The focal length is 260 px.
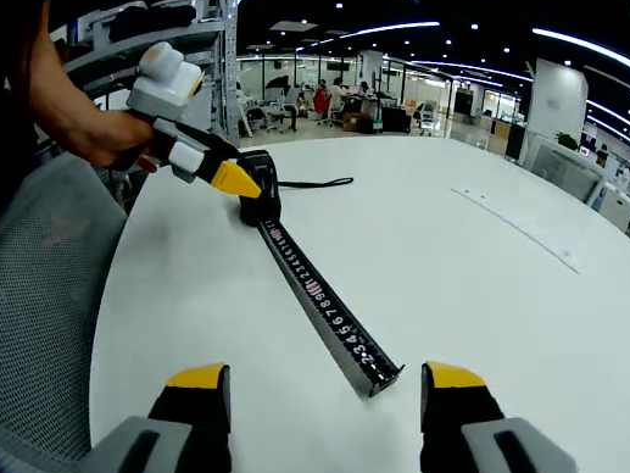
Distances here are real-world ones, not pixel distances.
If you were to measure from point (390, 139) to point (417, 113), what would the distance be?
16.382 ft

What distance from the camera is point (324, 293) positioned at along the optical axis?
0.212 metres

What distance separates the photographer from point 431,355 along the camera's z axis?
0.169 metres

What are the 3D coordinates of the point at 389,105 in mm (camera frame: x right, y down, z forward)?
(1519, -2761, 4743)

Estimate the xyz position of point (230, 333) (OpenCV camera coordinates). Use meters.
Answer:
(-0.068, 0.077, 0.189)

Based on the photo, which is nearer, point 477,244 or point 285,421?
point 285,421

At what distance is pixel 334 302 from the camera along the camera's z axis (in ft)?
0.662

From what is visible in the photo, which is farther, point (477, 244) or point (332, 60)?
point (332, 60)

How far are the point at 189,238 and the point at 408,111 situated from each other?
579.4cm

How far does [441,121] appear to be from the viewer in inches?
193.95

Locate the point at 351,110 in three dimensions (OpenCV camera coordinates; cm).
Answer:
(72.0, -258.9, 479.4)

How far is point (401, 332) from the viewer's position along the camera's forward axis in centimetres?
19.0

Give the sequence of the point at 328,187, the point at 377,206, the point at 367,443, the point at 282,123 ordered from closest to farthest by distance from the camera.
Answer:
the point at 367,443 → the point at 377,206 → the point at 328,187 → the point at 282,123

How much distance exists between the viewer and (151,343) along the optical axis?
172 mm

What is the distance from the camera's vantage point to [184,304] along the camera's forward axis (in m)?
0.212

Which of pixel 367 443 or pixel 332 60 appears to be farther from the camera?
pixel 332 60

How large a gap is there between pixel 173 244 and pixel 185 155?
0.401 feet

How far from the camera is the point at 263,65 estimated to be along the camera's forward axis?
5222 mm

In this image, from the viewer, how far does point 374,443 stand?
11.7cm

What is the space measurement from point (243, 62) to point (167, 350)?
274.47 inches

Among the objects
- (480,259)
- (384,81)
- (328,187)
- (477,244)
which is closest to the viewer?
(480,259)

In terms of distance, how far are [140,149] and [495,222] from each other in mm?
502

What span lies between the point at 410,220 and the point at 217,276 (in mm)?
257
